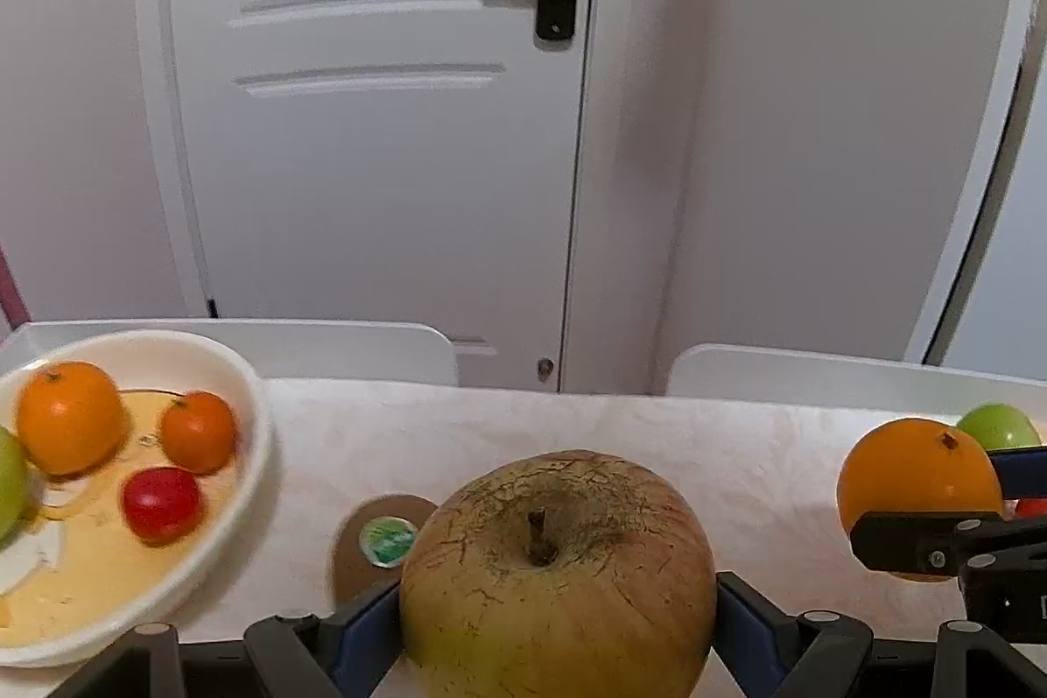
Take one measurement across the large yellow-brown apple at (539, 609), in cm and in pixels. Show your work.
Physical span: about 6.3 cm
Opposite edges: (402, 628), (716, 586)
Span in pixels = sqrt((716 - 402)^2 + (628 - 586)^2) = 317 px
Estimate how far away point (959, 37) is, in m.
0.293
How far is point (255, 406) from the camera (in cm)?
25.8
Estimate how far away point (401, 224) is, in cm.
116.5
